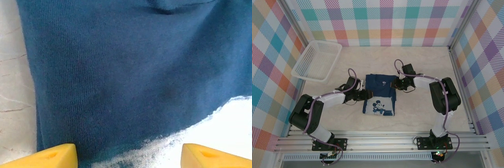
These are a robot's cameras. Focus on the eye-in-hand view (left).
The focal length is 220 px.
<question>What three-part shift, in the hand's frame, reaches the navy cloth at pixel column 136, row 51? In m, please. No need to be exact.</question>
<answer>Right: 0.00 meters, up: 0.03 meters, forward: 0.05 meters</answer>
